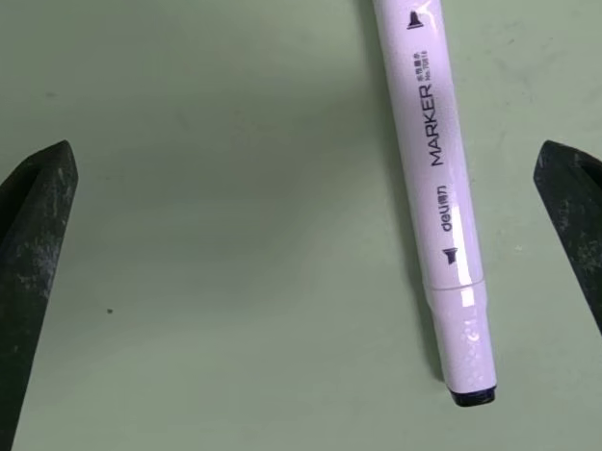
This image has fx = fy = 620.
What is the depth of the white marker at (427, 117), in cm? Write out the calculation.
Real span ~ 1.6 cm
Endpoints: (394, 123), (458, 113)
Span in pixels = sqrt((458 - 394)**2 + (123 - 113)**2) = 65 px
Depth = focal length * real span / span in pixels = 620 * 1.6 / 65 = 15.3 cm
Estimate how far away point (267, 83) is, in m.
0.173
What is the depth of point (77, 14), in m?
0.171
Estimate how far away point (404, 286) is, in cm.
18.2
